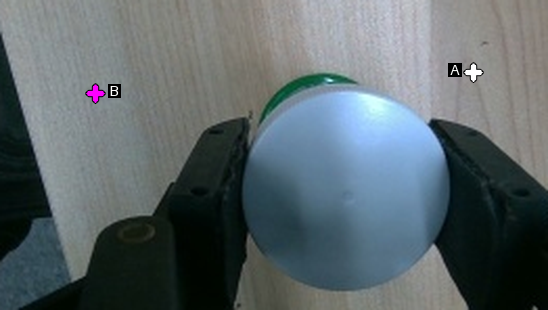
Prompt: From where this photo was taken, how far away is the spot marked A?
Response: Somewhere near 13 centimeters.

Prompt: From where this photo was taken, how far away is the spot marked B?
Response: It's roughly 14 centimeters from the lens.

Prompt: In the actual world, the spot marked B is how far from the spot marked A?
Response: My estimate is 11 centimeters.

